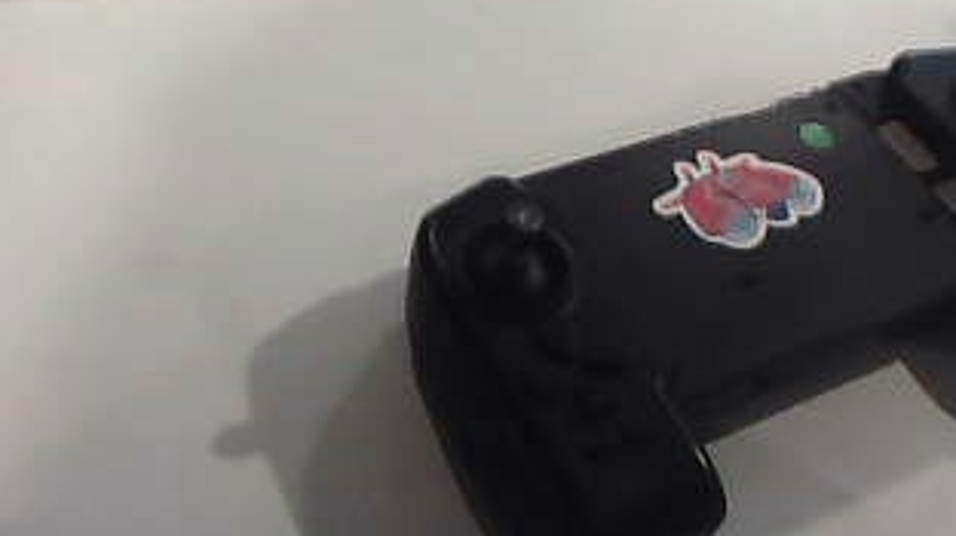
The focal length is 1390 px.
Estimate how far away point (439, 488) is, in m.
0.341
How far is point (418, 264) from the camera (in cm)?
34.5
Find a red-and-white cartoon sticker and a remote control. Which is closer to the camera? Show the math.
Red-and-white cartoon sticker: pixel (730, 200), depth: about 38.4 cm
Remote control: pixel (602, 301), depth: about 33.9 cm
Depths: 33.9 < 38.4
Answer: remote control
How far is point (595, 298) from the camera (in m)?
0.339
